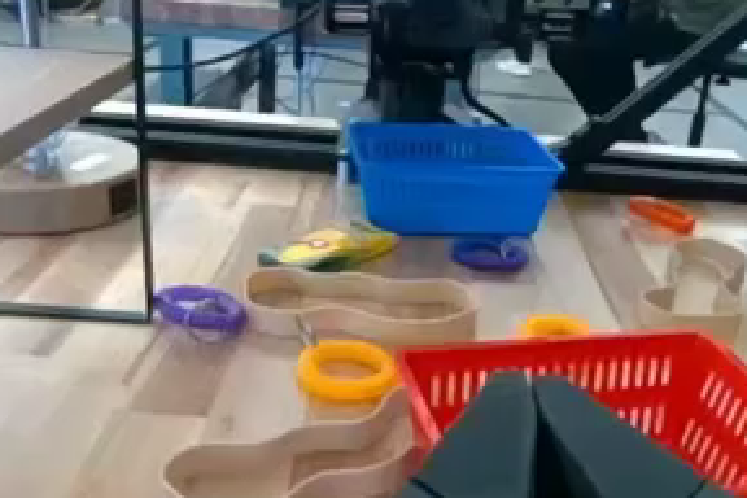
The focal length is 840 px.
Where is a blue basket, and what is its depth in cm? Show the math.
Location: (457, 180)
Edges: (362, 177), (554, 184)
Size in pixels = sqrt((554 - 362)^2 + (184 - 177)^2) = 192 px
True size: about 13.7 cm
Depth = focal length * true size / size in pixels = 840 * 13.7 / 192 = 59.9 cm
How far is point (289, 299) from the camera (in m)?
0.51
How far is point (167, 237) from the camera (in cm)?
56.1
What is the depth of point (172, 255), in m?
0.54
